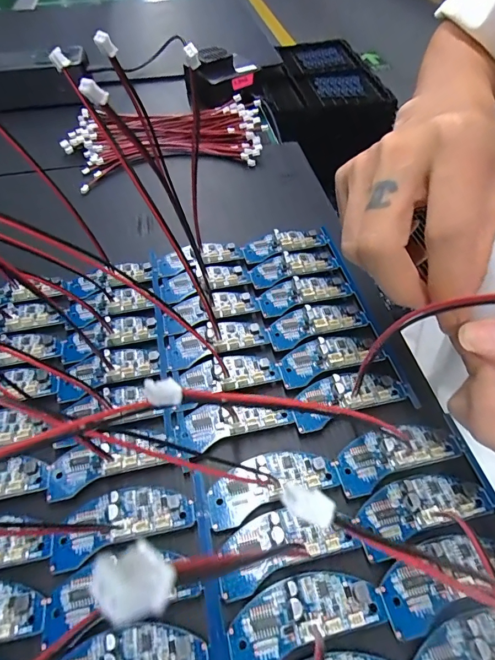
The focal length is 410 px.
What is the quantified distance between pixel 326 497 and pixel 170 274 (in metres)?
0.176

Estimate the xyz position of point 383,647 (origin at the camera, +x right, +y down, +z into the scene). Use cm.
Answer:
(5.3, 12.1, 17.5)

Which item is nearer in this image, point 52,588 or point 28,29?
point 52,588

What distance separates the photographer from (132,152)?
39.0 centimetres

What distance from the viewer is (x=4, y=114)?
443 mm

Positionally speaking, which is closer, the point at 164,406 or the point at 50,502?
the point at 50,502

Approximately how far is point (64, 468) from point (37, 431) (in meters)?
0.027

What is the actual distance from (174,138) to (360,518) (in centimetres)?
37.8

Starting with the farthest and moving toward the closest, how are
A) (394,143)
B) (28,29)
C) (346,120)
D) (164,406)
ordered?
(346,120) → (28,29) → (164,406) → (394,143)

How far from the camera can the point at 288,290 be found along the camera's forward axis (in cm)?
28.1

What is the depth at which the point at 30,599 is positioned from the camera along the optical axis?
0.607 ft

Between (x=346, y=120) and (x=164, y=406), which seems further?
(x=346, y=120)

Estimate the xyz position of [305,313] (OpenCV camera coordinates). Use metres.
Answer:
(0.038, -0.013, 0.269)

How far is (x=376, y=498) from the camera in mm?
207

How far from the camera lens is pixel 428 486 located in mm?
208

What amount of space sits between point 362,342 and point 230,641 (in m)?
0.159

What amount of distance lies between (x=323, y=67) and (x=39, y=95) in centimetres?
121.4

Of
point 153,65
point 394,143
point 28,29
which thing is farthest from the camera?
point 28,29

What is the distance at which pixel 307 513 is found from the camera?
0.203 meters

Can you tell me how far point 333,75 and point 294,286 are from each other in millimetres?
1362

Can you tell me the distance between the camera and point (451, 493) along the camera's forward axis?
0.206 metres

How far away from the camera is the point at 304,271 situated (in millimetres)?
293

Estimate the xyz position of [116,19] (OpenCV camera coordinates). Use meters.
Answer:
(-0.271, -0.645, 0.768)
